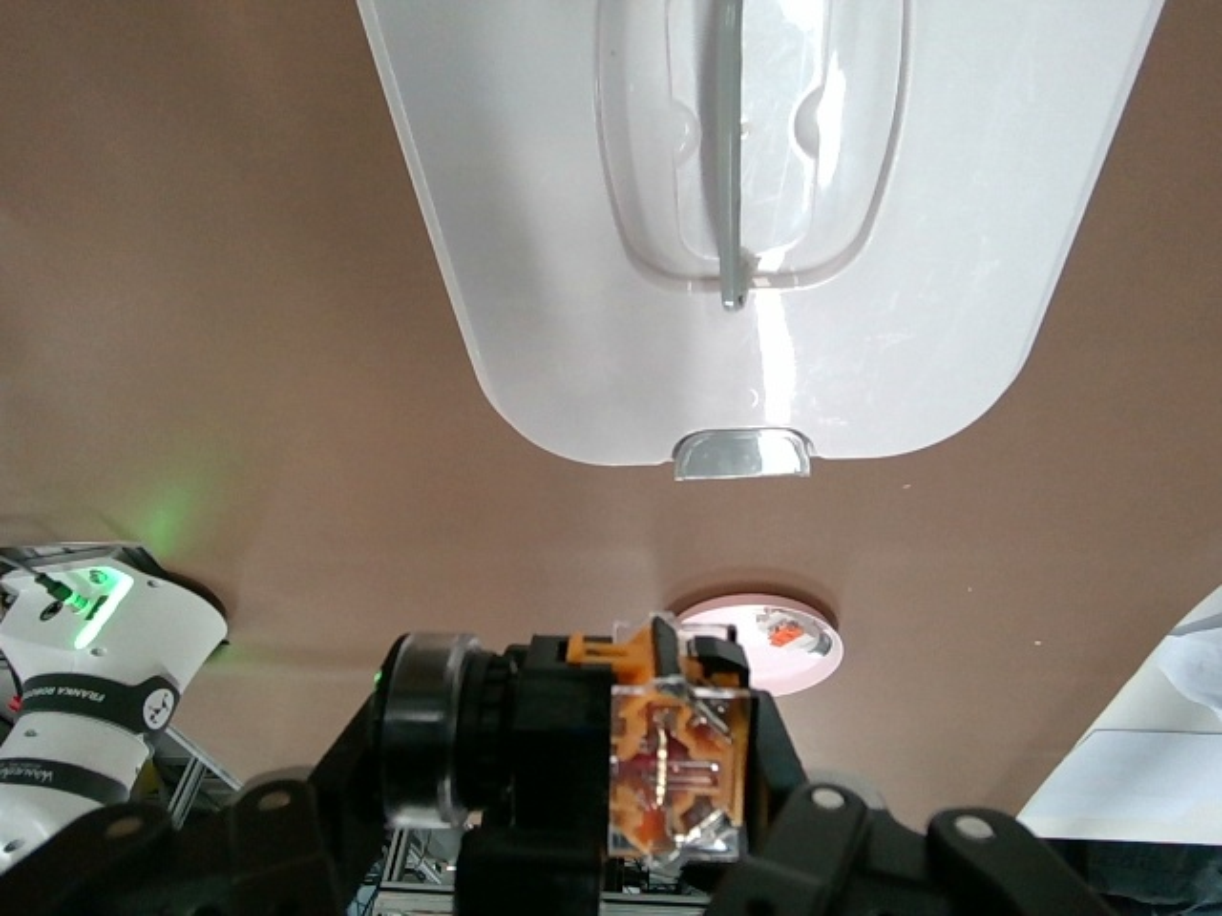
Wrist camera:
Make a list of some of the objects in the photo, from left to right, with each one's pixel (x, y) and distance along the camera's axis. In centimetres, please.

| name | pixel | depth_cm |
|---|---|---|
| white plastic lid | [789, 647] | 72.9 |
| white plastic lid | [886, 252] | 27.0 |

